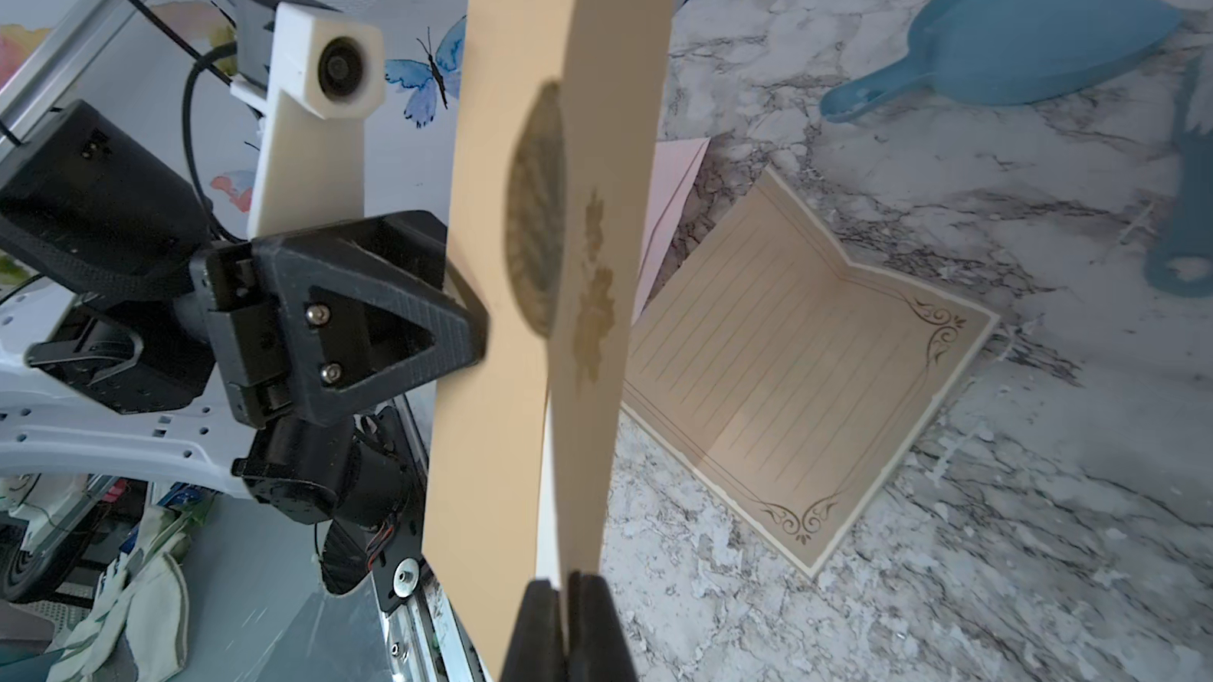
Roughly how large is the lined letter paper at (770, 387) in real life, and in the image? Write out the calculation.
Actual span ~ 18.3 cm
Edges: (702, 480), (861, 264)
Span in the image = sqrt((861 - 702)**2 + (480 - 264)**2) = 268 px
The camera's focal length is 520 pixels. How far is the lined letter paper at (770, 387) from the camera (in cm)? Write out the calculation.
Depth = focal length * actual span / span in the image = 520 * 18.3 / 268 = 35.5 cm
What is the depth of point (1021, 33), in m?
0.381
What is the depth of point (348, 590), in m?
0.483
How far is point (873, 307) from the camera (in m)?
0.348
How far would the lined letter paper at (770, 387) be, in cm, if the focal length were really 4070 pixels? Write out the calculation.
Depth = focal length * actual span / span in the image = 4070 * 18.3 / 268 = 277.9 cm
